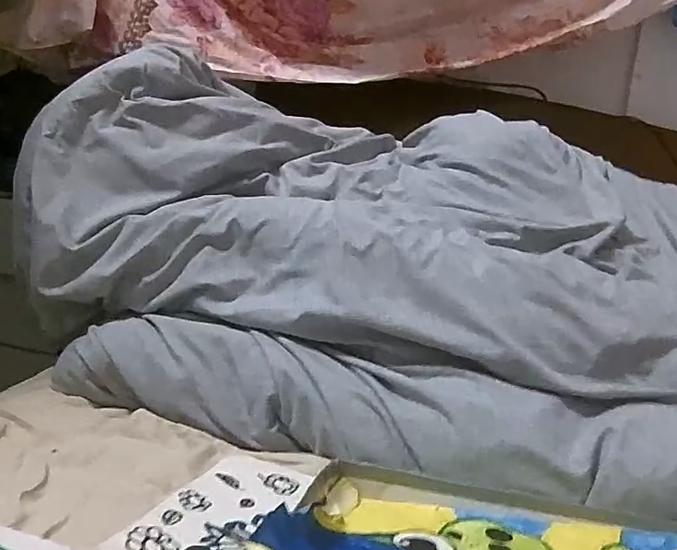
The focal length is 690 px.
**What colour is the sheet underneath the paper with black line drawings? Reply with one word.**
Beige

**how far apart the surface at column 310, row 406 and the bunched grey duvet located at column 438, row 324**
0.150 meters.

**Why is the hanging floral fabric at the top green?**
It's pink and cream, not green.

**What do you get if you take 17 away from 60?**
Taking 17 away from 60 leaves 43.

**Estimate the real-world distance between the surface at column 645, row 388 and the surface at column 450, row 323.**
0.208 meters.

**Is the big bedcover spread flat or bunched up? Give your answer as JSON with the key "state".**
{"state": "bunched up"}

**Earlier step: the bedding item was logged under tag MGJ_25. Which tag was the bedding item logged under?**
It was MGJ_25.

